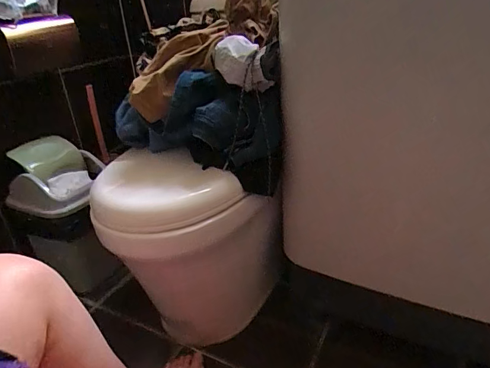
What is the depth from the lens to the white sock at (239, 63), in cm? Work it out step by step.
Edges: (213, 51), (269, 51)
True size across the line of sight: about 10.5 cm
Size in pixels = 269 - 213 = 56 px
Focal length: about 370 px
Depth = focal length * true size / size in pixels = 370 * 10.5 / 56 = 69.4 cm
